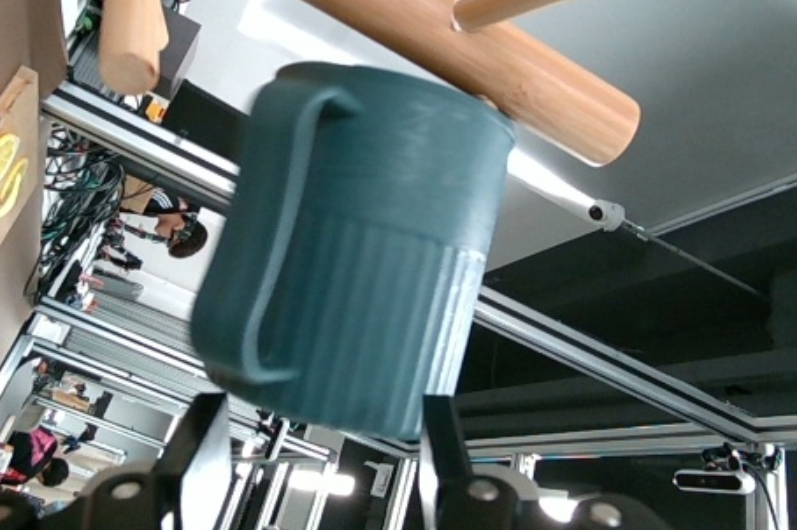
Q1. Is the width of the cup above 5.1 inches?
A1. No.

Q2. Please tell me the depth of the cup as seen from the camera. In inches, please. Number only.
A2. 6.4

